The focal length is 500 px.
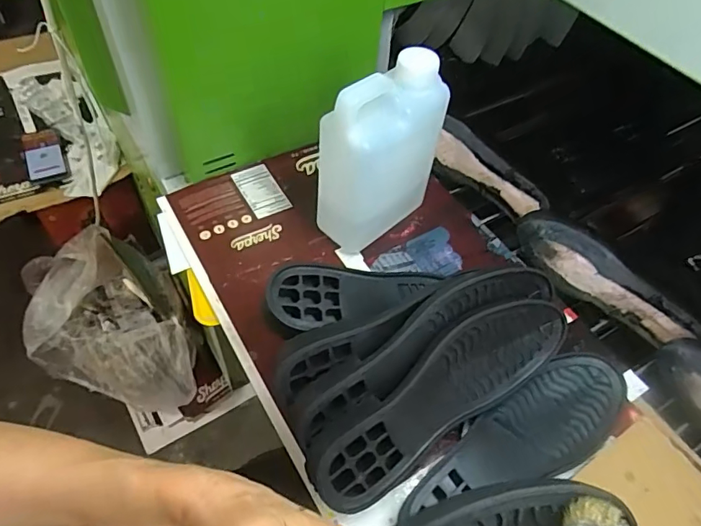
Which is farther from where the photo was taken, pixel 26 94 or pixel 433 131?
pixel 26 94

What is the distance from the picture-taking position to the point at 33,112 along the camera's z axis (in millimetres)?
1175

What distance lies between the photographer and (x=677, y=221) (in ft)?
2.321

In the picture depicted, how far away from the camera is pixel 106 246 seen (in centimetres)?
114.2

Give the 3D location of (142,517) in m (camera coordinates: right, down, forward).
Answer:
(-0.116, 0.142, 0.277)

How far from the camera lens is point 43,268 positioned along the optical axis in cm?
119.3

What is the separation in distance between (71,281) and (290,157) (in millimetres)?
665

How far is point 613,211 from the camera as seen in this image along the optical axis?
725 millimetres

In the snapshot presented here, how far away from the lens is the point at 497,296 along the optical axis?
16.99 inches

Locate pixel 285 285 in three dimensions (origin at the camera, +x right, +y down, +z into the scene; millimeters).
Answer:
(-57, 19, 436)

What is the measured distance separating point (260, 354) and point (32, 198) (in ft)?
2.728

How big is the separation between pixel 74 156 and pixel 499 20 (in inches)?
36.18

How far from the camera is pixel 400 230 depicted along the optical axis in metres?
0.601

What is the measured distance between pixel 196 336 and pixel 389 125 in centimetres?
79.7

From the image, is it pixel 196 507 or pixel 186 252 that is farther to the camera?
pixel 186 252

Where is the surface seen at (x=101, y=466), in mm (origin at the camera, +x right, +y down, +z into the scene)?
(-145, 118, 289)

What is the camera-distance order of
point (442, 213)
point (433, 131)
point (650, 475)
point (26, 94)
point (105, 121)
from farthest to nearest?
point (26, 94)
point (105, 121)
point (442, 213)
point (433, 131)
point (650, 475)

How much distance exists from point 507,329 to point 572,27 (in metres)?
0.685

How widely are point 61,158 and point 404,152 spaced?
36.95 inches

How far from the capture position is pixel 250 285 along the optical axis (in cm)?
52.7

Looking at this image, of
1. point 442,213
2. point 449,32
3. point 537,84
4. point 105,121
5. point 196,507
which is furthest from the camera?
point 105,121

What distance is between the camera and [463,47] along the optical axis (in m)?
0.819

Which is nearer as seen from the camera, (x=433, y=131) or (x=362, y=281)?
(x=362, y=281)
